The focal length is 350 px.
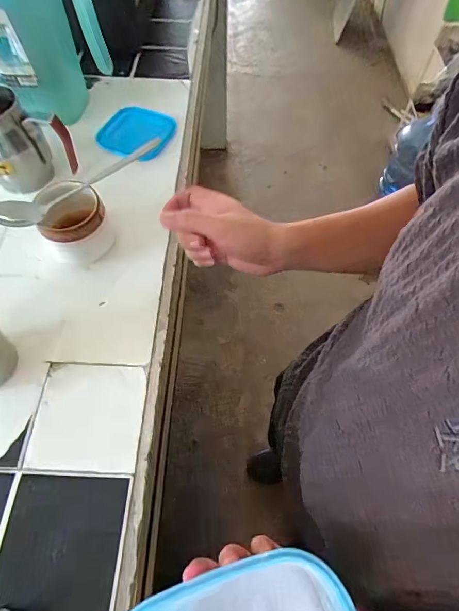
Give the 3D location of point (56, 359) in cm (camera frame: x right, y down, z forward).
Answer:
(-17.7, 5.5, 36.2)

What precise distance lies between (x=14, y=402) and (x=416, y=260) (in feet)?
1.187

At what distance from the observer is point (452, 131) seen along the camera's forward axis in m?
0.218

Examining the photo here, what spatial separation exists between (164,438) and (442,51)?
6.822 ft

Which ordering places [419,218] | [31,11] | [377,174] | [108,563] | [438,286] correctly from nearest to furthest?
1. [438,286]
2. [419,218]
3. [108,563]
4. [31,11]
5. [377,174]

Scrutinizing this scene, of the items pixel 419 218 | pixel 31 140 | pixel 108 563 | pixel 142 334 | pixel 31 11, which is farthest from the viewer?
pixel 31 11

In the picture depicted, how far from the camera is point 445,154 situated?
22.3 cm

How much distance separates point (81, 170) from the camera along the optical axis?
1.579 ft

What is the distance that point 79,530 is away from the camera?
0.294 meters

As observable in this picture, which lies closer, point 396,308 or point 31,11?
point 396,308

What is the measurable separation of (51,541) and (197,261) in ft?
0.933

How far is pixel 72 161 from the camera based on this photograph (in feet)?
1.488

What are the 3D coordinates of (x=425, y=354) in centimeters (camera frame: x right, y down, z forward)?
(11.0, 2.8, 19.9)

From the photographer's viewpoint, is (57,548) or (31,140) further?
(31,140)

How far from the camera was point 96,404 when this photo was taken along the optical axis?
0.339 m

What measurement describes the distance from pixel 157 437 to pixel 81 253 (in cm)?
22.9

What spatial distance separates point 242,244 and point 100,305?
17.1cm

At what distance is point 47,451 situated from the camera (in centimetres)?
31.9

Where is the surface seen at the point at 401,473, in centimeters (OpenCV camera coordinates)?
(10.5, 10.3, 21.7)

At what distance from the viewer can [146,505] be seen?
1.001 ft

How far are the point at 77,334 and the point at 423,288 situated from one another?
0.325 metres

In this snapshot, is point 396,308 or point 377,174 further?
point 377,174

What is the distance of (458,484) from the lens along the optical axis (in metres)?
0.174
